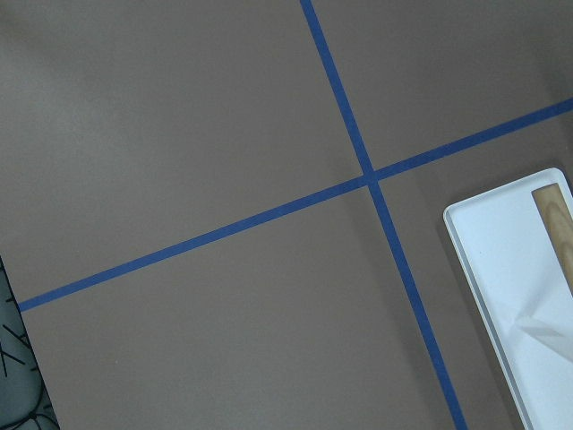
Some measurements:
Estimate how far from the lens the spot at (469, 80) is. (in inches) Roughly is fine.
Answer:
15 in
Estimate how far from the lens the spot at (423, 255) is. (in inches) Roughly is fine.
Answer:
15 in
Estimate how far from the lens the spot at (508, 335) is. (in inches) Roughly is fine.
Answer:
15 in
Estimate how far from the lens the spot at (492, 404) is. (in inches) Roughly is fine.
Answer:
15 in
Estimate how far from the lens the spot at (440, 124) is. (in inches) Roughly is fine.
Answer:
15 in
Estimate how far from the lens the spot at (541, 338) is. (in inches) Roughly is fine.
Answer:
13 in
